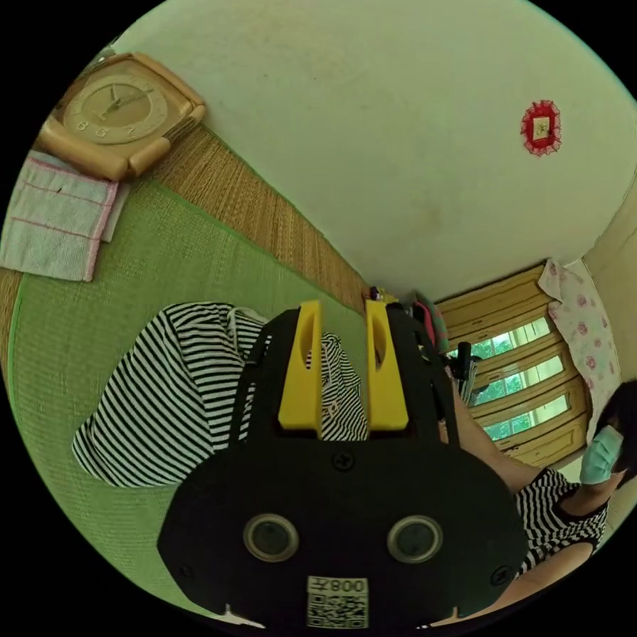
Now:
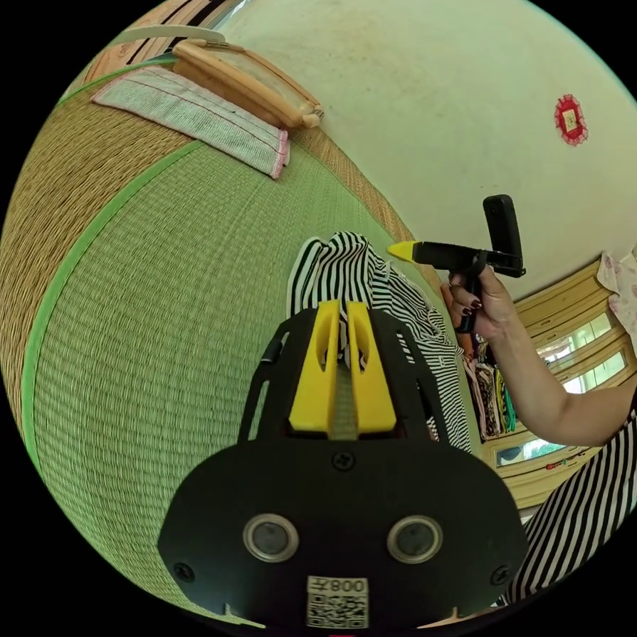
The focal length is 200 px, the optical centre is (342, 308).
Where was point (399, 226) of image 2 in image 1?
[305, 238]
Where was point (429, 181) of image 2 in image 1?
[344, 183]
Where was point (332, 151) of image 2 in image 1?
[213, 161]
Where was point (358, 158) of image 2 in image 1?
[255, 160]
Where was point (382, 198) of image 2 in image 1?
[286, 206]
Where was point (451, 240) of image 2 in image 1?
[373, 245]
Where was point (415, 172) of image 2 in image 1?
[325, 174]
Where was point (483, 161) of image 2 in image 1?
[414, 162]
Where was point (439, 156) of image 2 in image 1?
[356, 155]
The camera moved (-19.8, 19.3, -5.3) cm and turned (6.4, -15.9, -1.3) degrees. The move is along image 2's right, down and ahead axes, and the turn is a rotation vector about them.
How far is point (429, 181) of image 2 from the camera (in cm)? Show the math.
In image 1: (344, 183)
Lens distortion: too large to triangulate
Estimated depth ≈ 79.6 cm
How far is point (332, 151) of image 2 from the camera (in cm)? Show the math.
In image 1: (213, 161)
Lens distortion: too large to triangulate
Estimated depth ≈ 60.0 cm
